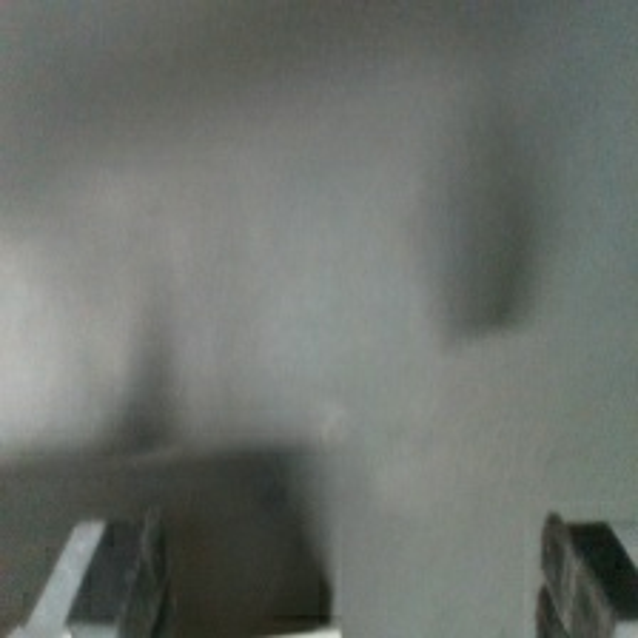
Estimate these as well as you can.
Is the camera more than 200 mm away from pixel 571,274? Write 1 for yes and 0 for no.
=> 0
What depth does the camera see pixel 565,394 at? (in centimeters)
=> 10.5 cm
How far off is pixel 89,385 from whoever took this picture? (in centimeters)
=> 8.6 cm
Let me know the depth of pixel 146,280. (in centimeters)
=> 8.1 cm
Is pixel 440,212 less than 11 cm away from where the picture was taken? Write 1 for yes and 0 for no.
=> 1
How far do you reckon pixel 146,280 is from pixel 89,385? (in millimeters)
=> 18 mm
